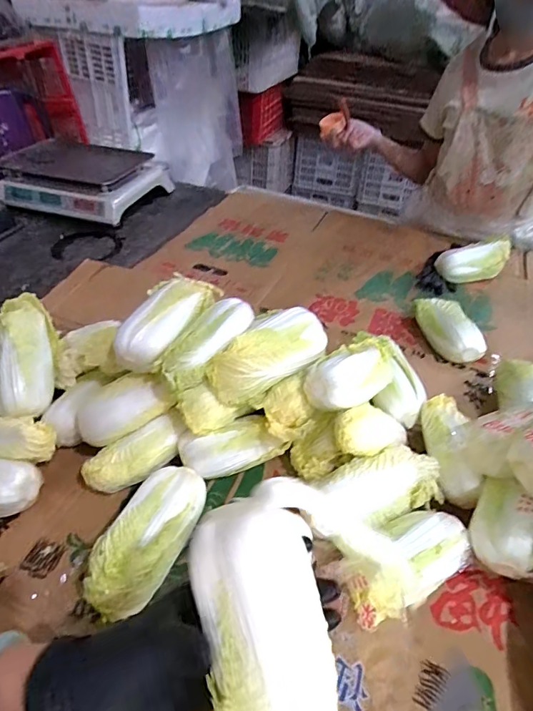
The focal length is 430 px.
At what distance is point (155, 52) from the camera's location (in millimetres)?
1155

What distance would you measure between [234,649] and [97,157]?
1100mm

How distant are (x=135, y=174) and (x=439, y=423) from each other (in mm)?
917

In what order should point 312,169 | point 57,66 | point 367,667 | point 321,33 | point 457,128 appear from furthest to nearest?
point 312,169 > point 321,33 > point 57,66 > point 457,128 > point 367,667

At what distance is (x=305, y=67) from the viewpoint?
74.54 inches

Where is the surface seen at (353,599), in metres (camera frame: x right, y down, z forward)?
(0.085, 0.237, 0.421)

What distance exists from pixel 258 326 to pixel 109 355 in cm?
19.7

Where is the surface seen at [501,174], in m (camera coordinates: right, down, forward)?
(0.502, -0.386, 0.923)

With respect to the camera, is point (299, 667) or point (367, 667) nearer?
point (299, 667)

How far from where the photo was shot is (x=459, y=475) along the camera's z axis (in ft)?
1.683

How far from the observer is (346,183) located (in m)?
2.406

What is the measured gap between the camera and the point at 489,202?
3.156 feet

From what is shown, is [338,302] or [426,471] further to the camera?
[338,302]

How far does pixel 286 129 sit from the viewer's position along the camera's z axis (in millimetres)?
2146

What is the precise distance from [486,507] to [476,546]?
0.047 metres

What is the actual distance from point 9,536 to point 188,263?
61.5cm

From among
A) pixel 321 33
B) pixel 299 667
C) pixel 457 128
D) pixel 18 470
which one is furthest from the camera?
pixel 321 33

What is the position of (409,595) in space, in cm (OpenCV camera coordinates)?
(14.1, 23.7, 42.6)

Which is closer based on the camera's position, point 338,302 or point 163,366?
point 163,366

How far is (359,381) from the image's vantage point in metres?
0.502

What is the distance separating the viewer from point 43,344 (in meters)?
0.574

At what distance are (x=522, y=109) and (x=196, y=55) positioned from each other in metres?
0.955

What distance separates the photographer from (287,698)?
0.213 m
